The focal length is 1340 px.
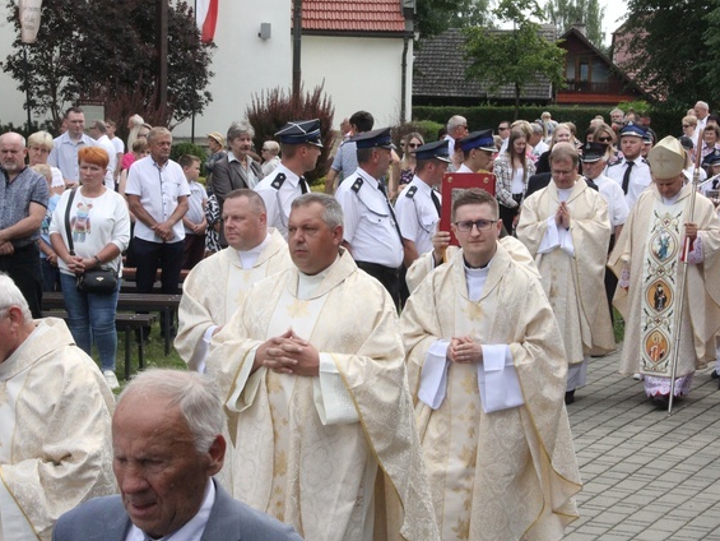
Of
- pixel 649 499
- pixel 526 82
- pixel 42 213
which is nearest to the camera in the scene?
pixel 649 499

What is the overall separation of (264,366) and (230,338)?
0.27m

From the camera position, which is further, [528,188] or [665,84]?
[665,84]

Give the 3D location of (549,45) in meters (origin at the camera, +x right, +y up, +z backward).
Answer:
(6.35, 7.52, -44.80)

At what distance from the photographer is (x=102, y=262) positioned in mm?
10354

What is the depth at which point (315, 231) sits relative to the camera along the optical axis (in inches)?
210

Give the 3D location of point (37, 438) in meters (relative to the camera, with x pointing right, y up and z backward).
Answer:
(-1.11, -0.58, -4.67)

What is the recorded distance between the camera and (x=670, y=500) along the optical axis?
8.37 m

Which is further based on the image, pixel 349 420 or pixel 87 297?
pixel 87 297

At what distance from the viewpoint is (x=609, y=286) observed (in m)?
13.7

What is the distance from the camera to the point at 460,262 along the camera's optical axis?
6400 millimetres

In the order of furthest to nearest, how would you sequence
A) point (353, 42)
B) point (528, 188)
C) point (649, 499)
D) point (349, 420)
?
point (353, 42), point (528, 188), point (649, 499), point (349, 420)

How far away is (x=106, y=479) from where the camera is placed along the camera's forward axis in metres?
4.64

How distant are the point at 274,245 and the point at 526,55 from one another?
38.4 meters

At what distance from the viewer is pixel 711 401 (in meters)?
11.2

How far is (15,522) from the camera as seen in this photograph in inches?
181

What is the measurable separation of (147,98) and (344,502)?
2295 cm

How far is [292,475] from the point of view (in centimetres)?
522

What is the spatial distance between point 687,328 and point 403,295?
2928 mm

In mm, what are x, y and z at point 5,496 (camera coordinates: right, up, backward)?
(-1203, -769, -4591)

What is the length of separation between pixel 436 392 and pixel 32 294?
531 centimetres

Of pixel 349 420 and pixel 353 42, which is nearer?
pixel 349 420

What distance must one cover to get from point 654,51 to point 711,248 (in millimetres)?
38786
